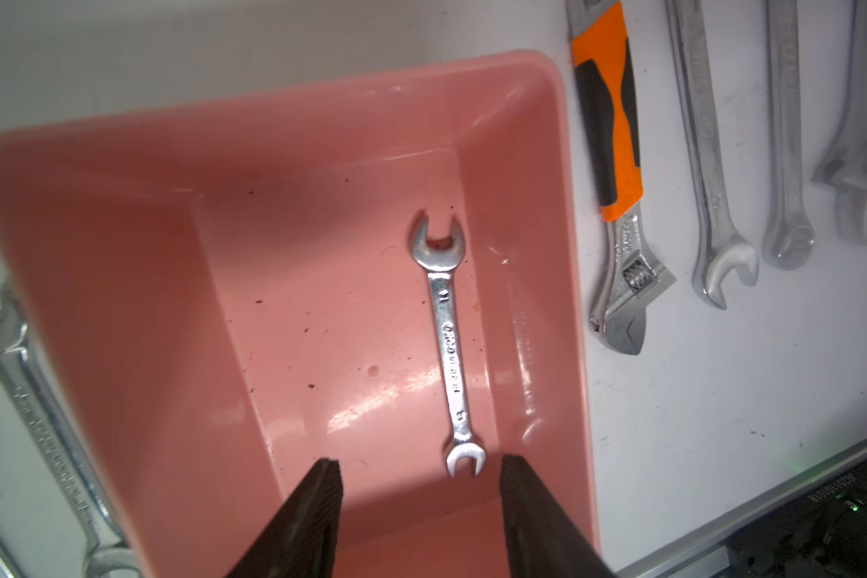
Question: Please estimate the fingertips' distance from the small wrench at 788,240.
a. 6.1 cm
b. 13.4 cm
c. 29.2 cm
d. 63.7 cm
Answer: c. 29.2 cm

